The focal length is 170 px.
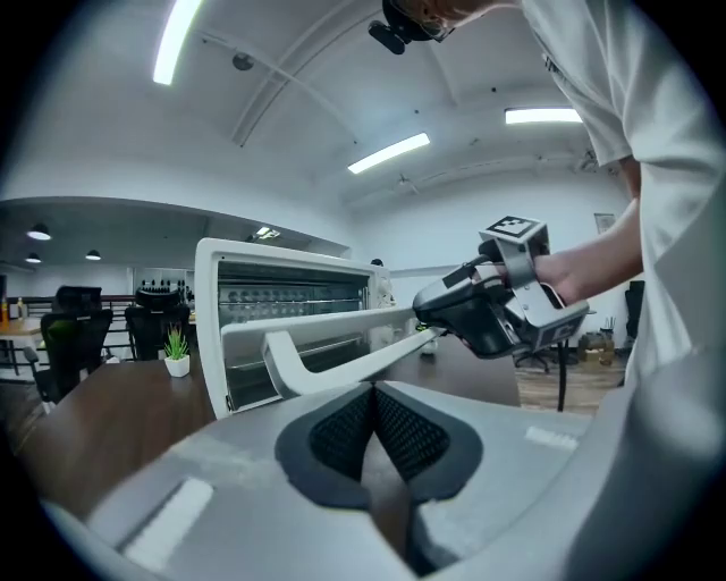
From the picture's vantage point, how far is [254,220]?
2.23 m

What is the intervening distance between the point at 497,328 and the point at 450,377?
258 mm

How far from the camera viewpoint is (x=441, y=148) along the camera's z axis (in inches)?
80.48

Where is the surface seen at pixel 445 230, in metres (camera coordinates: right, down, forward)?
(1.396, -1.103, 2.794)

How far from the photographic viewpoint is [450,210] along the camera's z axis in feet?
8.85

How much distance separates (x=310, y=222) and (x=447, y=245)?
8.362 feet

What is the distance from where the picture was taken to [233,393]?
19.2 centimetres

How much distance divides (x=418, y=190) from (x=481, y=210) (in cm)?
125.3

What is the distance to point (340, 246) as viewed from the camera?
3817 millimetres

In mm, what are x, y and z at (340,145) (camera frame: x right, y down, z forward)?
(-417, -2389, 2261)

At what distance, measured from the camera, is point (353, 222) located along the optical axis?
3.90 metres

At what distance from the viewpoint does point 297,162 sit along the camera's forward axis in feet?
8.44

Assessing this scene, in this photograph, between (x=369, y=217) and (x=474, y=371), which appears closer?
(x=474, y=371)

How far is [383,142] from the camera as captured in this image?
2154mm

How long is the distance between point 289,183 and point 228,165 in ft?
3.55

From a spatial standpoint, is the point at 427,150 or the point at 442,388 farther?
the point at 427,150

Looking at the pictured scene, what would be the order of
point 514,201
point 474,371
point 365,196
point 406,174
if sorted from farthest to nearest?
point 365,196 > point 406,174 > point 514,201 > point 474,371

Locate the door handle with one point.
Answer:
(354, 367)
